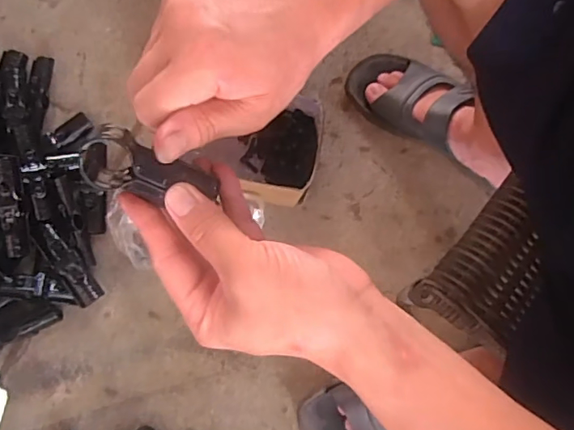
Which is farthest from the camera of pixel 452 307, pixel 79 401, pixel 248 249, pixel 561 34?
pixel 79 401

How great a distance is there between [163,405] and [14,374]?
0.701 feet

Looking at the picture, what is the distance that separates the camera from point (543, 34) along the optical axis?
1.384ft

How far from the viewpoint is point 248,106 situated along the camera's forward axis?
0.950 feet

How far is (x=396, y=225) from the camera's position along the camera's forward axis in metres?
0.73

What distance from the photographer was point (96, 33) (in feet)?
2.53

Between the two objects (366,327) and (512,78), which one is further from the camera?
(512,78)

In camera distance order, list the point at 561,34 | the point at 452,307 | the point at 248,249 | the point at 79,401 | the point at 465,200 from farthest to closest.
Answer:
the point at 465,200, the point at 79,401, the point at 452,307, the point at 561,34, the point at 248,249

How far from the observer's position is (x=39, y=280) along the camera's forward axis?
2.191ft

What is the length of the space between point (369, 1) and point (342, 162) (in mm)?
434

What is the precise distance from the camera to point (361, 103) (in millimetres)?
763

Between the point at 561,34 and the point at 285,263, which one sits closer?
the point at 285,263

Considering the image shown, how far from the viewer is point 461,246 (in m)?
0.54

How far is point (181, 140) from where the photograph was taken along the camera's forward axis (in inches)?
10.87

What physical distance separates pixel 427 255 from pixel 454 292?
0.22 m

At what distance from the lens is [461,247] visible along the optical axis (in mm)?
536

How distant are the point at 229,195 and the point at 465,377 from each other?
0.17 metres

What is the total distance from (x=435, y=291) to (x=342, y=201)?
0.25m

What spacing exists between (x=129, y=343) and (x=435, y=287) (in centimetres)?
41.4

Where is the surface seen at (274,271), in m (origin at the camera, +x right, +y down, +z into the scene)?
(-0.007, 0.029, 0.263)

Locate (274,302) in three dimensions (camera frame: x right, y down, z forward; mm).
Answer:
(-7, 45, 262)

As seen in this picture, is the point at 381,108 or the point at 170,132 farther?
the point at 381,108

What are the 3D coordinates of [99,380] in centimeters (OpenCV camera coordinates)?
(-25.8, 22.6, 68.2)
